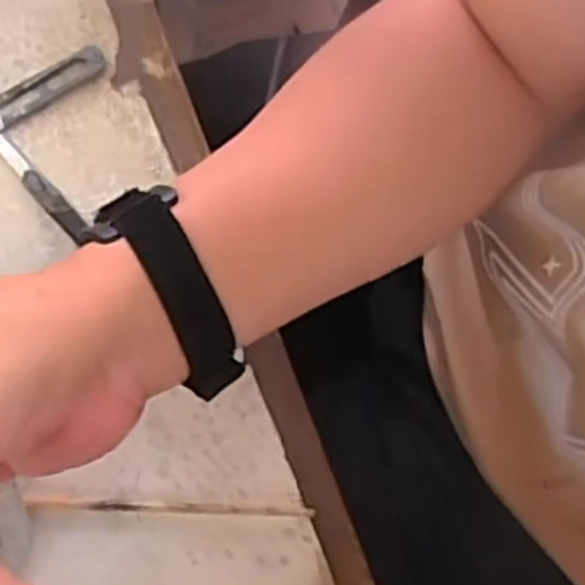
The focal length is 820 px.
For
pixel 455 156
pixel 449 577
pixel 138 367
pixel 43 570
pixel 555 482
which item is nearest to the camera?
pixel 138 367

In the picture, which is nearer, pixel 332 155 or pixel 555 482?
pixel 332 155

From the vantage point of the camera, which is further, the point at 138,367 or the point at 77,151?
the point at 77,151

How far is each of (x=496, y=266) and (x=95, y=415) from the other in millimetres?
232

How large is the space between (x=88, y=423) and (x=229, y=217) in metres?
0.089

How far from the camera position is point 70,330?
26.9 centimetres

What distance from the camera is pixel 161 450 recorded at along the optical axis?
41.8cm

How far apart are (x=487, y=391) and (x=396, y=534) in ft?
0.365

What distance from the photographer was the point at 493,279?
0.436m

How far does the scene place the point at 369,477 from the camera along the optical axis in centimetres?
52.9

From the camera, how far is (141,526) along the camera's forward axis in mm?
410

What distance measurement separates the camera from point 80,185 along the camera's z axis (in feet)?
1.530

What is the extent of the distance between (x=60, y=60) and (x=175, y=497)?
26.2 cm

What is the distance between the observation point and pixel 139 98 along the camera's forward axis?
47.5 cm

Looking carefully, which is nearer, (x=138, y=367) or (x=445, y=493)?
(x=138, y=367)

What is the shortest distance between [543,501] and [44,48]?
1.260ft

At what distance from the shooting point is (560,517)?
437 mm

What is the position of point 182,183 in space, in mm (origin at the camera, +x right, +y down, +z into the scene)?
(-43, -43, 316)

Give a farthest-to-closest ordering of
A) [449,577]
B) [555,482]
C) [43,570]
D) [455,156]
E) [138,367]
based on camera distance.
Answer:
[449,577] → [555,482] → [43,570] → [455,156] → [138,367]

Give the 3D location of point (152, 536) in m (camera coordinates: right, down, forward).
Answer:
(-0.069, 0.119, 0.410)

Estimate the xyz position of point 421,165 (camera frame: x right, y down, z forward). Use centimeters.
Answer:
(5.3, -5.2, 33.4)

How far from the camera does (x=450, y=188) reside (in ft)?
1.145

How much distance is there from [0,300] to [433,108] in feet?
0.612
